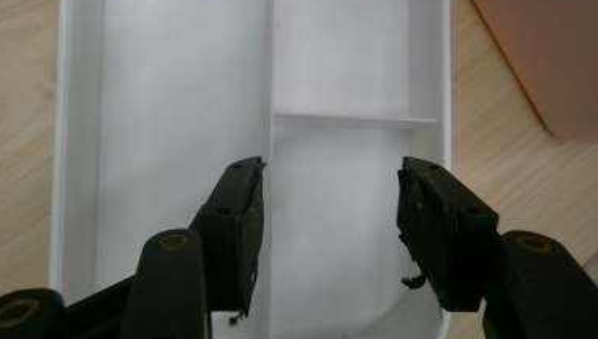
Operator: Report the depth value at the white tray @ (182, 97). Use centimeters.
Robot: 15.8
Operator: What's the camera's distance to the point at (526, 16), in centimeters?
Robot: 16.2
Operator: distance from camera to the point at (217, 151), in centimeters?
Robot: 16.0
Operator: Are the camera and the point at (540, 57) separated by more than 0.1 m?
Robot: Yes
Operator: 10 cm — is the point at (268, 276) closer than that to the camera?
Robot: No
